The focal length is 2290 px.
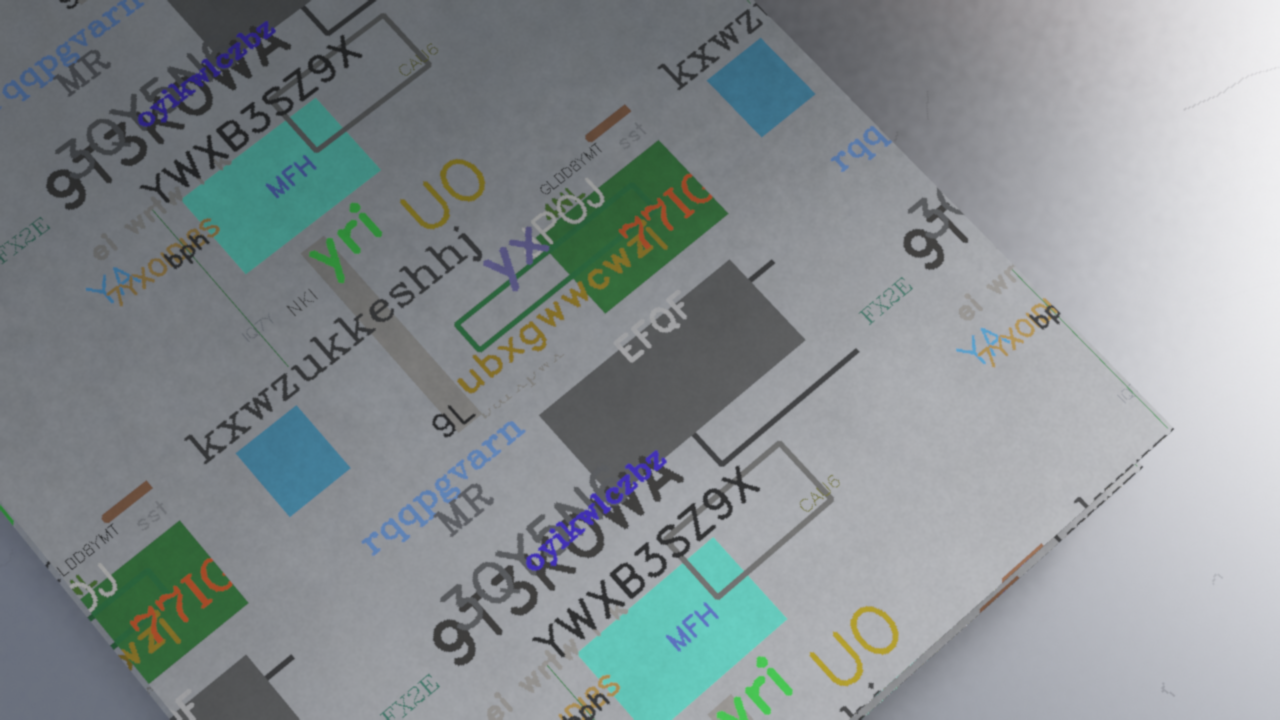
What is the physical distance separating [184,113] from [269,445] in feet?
0.223

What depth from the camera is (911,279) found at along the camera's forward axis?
0.424 meters

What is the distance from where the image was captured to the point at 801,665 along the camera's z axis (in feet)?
1.312

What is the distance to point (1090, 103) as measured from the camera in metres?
0.464

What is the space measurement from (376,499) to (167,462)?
3.8 cm

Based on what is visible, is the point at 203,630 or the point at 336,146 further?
the point at 336,146

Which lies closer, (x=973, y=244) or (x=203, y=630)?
(x=203, y=630)

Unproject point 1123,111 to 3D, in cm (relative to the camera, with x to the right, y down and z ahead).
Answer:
(9.8, -5.0, 46.4)

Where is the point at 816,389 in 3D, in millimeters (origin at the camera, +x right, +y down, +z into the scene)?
(32, 5, 416)

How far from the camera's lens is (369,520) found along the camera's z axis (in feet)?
1.335

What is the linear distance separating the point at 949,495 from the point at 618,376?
0.063 metres

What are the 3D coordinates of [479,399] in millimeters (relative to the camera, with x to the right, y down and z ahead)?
(-29, 7, 415)

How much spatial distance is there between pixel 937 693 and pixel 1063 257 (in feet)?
0.301

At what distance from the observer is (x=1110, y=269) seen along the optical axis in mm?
453

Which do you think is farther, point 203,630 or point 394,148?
point 394,148

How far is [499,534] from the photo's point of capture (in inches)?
16.00

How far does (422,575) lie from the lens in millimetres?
404

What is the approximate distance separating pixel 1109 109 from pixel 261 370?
179 millimetres

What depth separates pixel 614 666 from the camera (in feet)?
1.310

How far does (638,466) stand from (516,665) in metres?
0.042

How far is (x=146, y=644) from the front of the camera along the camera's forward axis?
399 millimetres
